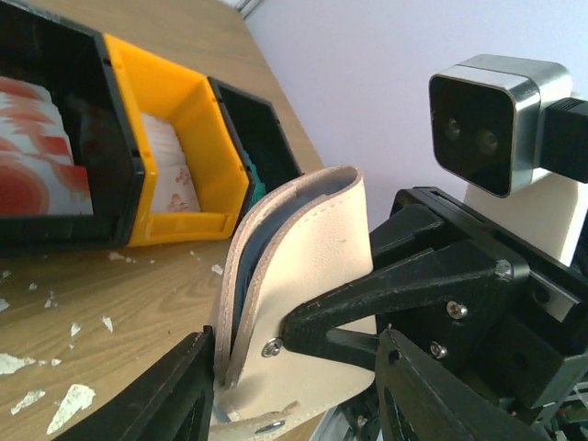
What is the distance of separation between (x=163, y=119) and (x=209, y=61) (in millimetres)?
226

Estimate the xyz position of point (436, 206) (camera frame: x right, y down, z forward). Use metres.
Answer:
(0.065, -0.008, 0.161)

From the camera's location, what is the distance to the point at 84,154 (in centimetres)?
31.3

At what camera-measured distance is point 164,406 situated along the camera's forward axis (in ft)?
0.211

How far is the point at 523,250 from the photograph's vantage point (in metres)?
0.142

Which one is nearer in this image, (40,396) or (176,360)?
(176,360)

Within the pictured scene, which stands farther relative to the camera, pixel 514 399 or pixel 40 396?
pixel 40 396

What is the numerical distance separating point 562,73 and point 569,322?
0.082 m

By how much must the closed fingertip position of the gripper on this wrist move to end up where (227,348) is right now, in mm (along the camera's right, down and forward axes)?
(-19, 0, 5)

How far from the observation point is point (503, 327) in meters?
0.137

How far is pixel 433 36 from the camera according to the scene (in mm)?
660

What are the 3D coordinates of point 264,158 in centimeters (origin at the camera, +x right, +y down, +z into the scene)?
(-4.0, -9.3, 50.9)

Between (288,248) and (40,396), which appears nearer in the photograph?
(288,248)

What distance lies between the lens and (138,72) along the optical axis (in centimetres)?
34.8

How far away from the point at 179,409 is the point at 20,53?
1.137ft

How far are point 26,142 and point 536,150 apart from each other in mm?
333

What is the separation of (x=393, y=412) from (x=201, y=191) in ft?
1.156

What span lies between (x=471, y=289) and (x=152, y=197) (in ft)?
0.798

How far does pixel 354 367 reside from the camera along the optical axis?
0.147 m

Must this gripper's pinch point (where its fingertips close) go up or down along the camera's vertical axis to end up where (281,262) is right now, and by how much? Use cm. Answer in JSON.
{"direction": "up", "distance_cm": 2.3}

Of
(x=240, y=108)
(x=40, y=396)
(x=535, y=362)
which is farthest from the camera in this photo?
(x=240, y=108)

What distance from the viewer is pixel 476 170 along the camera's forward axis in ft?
0.449

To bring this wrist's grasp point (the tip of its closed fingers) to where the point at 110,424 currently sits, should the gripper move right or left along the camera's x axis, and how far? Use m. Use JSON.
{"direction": "left", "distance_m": 0.028}

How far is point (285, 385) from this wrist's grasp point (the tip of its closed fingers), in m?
0.049

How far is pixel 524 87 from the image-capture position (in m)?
0.109

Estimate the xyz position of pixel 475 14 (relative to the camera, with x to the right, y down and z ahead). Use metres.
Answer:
(0.320, -0.368, 0.624)

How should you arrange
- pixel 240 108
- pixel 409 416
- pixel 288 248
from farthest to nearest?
pixel 240 108 → pixel 288 248 → pixel 409 416
